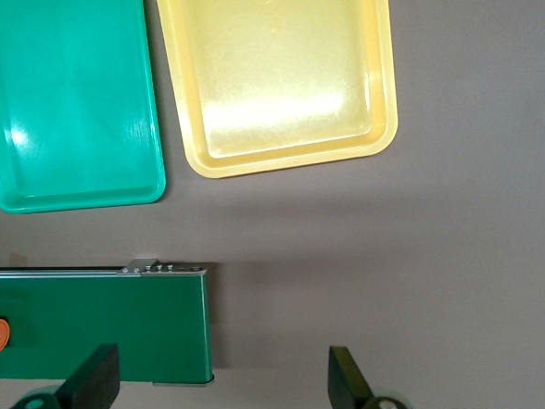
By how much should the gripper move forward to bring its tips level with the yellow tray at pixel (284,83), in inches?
Close to 12 in.

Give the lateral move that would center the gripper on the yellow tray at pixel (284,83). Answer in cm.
6 cm to the right, roughly.

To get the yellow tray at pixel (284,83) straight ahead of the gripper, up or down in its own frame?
You'd move up.

